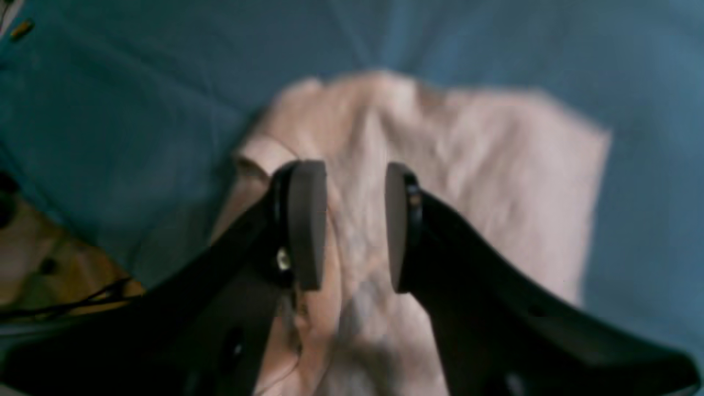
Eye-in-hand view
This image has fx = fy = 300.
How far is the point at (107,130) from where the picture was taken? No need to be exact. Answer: 281mm
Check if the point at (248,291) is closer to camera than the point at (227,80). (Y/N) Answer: Y
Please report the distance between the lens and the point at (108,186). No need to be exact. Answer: 267mm
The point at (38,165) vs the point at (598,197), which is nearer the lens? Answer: the point at (598,197)
